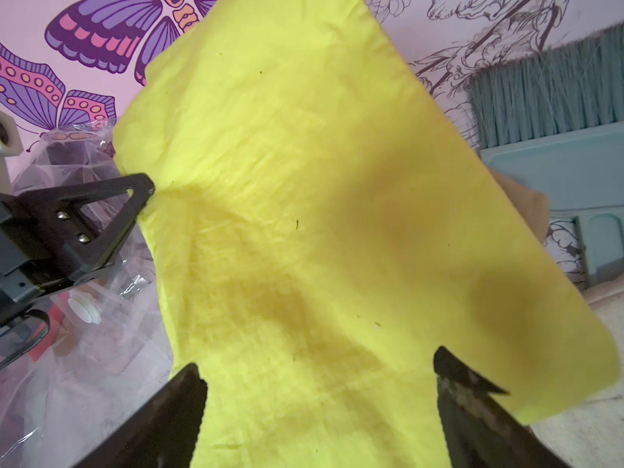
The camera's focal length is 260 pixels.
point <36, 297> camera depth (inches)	7.2
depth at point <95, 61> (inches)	16.3
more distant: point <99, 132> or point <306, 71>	point <99, 132>
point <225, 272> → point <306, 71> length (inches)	5.5
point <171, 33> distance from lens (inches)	16.2
